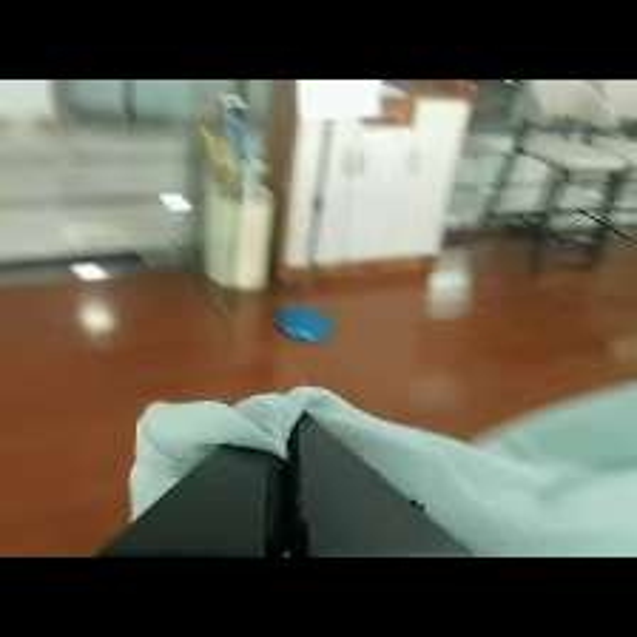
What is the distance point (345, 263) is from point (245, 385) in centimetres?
114.8

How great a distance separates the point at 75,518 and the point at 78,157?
1840 millimetres

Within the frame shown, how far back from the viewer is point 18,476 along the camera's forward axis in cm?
221.0

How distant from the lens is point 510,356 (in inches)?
127.16

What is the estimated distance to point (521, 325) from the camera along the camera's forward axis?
11.539ft

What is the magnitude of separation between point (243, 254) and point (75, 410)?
121.0cm

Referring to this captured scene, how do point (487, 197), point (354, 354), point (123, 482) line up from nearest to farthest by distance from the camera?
point (123, 482) → point (354, 354) → point (487, 197)

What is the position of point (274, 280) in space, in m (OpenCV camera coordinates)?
(-0.118, -0.262, 3.605)

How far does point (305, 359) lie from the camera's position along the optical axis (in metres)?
3.002

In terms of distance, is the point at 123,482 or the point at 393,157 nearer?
the point at 123,482

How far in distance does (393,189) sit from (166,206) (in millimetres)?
1185

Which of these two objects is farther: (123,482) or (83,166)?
(83,166)

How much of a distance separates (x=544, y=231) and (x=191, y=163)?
2.358 meters

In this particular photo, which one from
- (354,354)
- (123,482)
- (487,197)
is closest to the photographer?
(123,482)

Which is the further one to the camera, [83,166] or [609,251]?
[609,251]

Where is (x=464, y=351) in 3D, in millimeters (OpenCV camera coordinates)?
(793, 102, 3228)

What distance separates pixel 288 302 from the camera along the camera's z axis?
342.6 cm

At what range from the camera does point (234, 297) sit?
3395 millimetres

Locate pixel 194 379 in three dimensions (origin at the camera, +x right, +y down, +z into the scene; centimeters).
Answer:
(-41.5, 20.3, 277.8)

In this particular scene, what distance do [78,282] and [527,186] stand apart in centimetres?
287.7

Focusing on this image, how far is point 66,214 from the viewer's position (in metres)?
3.336

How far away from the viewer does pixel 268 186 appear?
339.3cm

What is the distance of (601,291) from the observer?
157.55 inches
